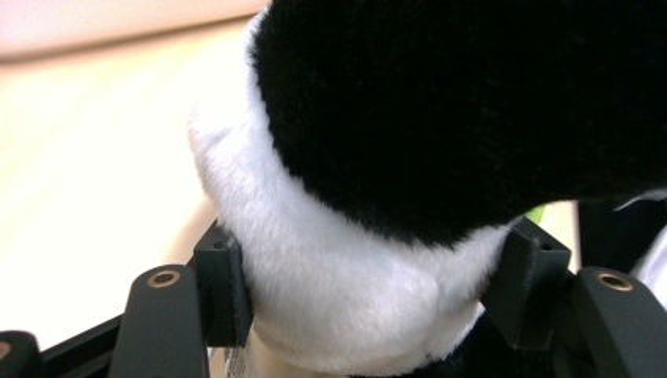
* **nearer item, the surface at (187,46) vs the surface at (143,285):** The surface at (143,285)
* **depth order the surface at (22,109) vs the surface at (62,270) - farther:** The surface at (22,109)
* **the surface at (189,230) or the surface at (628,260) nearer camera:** The surface at (189,230)
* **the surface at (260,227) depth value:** 7.7cm
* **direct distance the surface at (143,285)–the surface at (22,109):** 23.6cm
